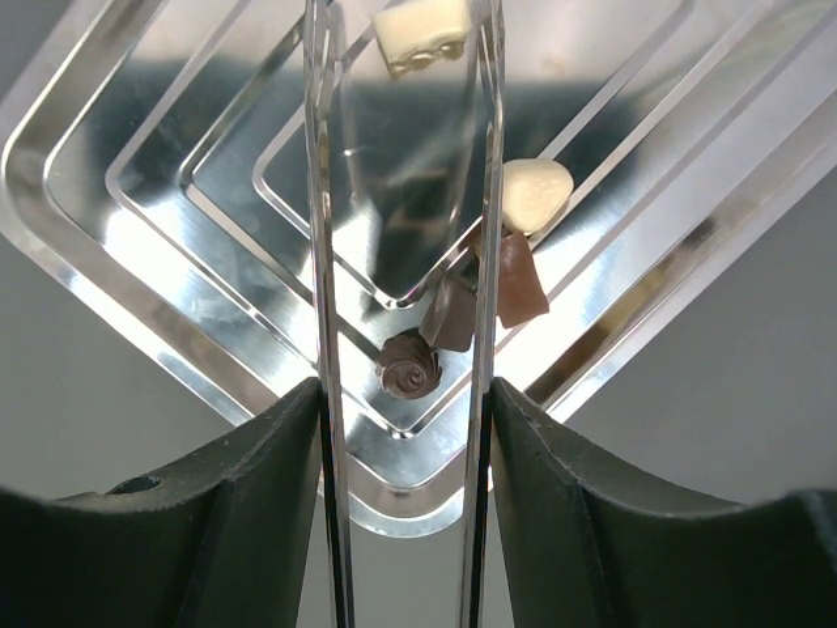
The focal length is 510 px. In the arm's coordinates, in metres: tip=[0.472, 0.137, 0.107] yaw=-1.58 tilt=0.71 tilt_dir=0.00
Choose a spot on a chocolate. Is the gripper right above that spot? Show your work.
Chocolate: pixel (408, 363)
Where the gripper would land: (408, 335)
Gap right in the image ≈ 0.001 m
Gap up in the image ≈ -0.010 m
Image right, in the arm's axes = (cos(yaw), sin(yaw)) = (cos(-1.58), sin(-1.58)) = (-0.009, -1.000)
Image up, in the arm's axes = (-sin(yaw), cos(yaw)) = (1.000, -0.009)
Move = gap right * image right + gap up * image up = 0.001 * (-0.009, -1.000) + (-0.010) * (1.000, -0.009) = (-0.010, -0.001) m
New position = tip + move = (0.472, 0.137) + (-0.010, -0.001) = (0.462, 0.136) m
Distance to move = sqrt((-0.010)^2 + (-0.001)^2) = 0.010 m
Lined up (within 0.02 m)? 0.010 < 0.02, so yes
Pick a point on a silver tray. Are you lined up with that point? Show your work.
Silver tray: pixel (152, 118)
Where the gripper would land: (408, 335)
Gap right in the image ≈ -0.106 m
Gap up in the image ≈ 0.090 m
Image right, in the arm's axes = (cos(yaw), sin(yaw)) = (cos(-1.58), sin(-1.58)) = (-0.009, -1.000)
Image up, in the arm's axes = (-sin(yaw), cos(yaw)) = (1.000, -0.009)
Move = gap right * image right + gap up * image up = -0.106 * (-0.009, -1.000) + 0.090 * (1.000, -0.009) = (0.091, 0.105) m
New position = tip + move = (0.472, 0.137) + (0.091, 0.105) = (0.563, 0.242) m
Distance to move = sqrt(0.091^2 + 0.105^2) = 0.139 m
Lined up (within 0.02 m)? 0.139 >= 0.02, so no
